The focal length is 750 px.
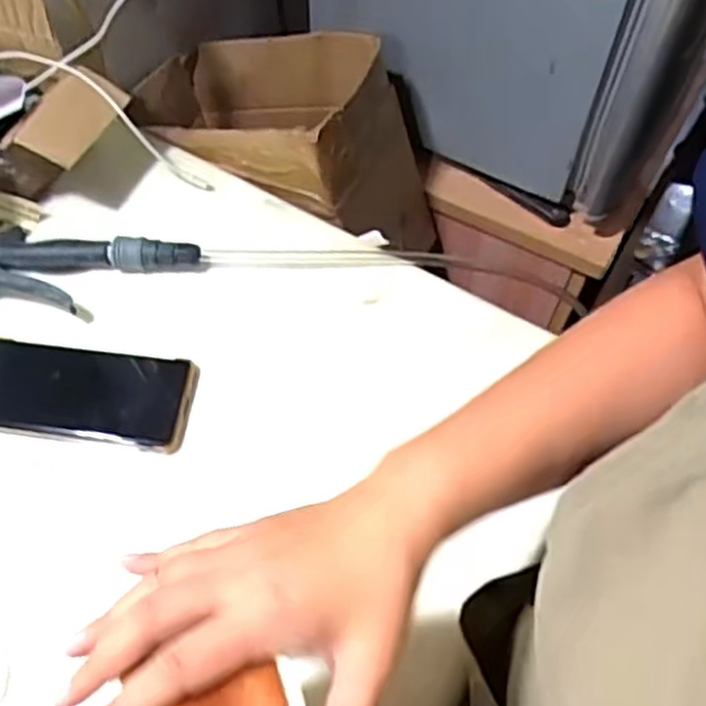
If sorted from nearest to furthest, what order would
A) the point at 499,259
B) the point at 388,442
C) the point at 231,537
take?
the point at 231,537
the point at 388,442
the point at 499,259

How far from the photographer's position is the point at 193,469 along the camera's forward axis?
530 mm

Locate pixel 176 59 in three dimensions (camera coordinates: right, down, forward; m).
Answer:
(-0.204, -0.339, 0.844)

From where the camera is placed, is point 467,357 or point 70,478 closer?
point 70,478

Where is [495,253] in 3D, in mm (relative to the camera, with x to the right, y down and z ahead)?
(159, -112, 845)

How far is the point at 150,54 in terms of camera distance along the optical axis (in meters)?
0.815

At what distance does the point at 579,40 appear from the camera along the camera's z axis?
3.251 feet

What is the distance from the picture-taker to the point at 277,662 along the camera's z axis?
11.37 inches

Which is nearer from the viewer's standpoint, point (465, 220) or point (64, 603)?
point (64, 603)

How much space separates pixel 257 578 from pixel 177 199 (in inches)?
17.04

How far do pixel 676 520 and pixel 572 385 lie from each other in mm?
128

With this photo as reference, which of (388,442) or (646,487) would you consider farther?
(388,442)

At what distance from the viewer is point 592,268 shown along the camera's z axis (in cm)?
81.0

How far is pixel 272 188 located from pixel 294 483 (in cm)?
29.9

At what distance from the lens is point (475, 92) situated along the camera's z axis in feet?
3.478

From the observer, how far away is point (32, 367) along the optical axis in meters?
0.562

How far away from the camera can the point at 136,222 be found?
0.648 meters

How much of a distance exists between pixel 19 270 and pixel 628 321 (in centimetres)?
47.5

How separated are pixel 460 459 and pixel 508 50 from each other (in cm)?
80.1

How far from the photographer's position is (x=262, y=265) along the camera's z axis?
2.000 feet

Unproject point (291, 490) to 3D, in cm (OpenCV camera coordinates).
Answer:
(-4.4, 9.7, 52.9)

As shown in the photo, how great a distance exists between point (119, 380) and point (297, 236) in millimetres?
190

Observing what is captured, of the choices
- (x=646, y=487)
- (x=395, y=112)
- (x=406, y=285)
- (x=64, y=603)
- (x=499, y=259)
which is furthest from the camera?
(x=499, y=259)
